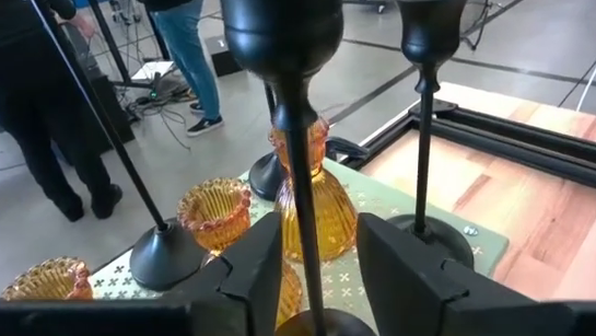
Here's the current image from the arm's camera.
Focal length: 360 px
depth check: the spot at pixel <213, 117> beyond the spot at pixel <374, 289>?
yes
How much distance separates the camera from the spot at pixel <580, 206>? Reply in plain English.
That's 0.427 meters.
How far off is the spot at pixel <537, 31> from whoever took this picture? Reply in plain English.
Estimated at 2.985 meters.
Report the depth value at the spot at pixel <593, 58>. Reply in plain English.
That's 2.496 meters.
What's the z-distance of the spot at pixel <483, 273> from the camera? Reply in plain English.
Approximately 0.225 meters.
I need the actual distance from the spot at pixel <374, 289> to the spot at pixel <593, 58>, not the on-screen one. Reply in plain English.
About 3.252 meters, straight-line.
